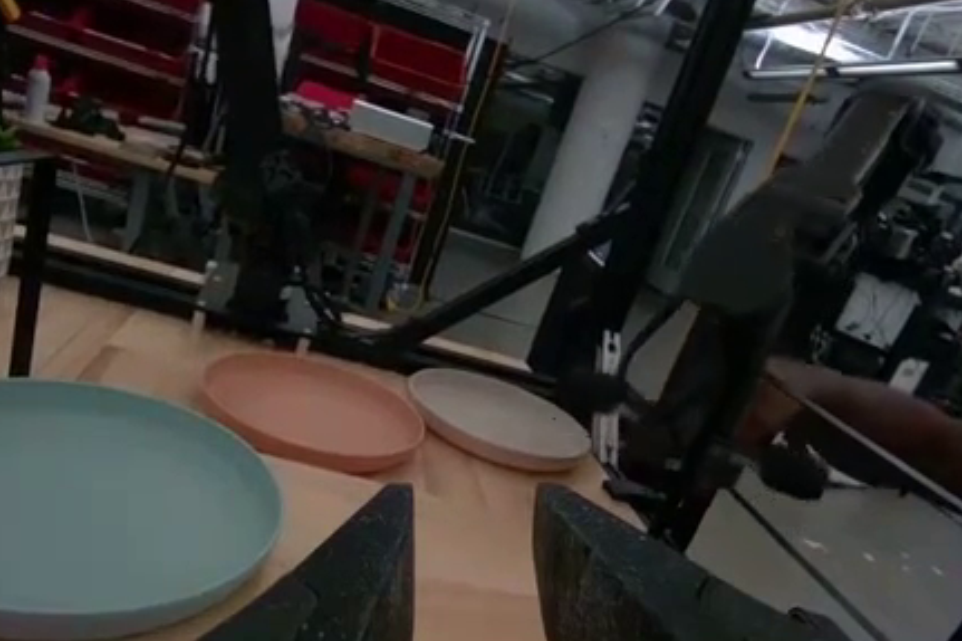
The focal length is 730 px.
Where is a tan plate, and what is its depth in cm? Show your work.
Pixel: (485, 414)
Edge pixels: (411, 393), (585, 450)
Span in pixels = √((585 - 411)² + (450 - 393)²) = 183 px
Physical span ≈ 18.1 cm
Depth = focal length × physical span / span in pixels = 730 × 18.1 / 183 = 72.2 cm
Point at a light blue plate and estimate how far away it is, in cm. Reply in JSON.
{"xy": [47, 512], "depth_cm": 33.3}
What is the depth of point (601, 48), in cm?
369.8
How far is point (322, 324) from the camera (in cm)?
78.6
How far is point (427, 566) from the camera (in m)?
0.387
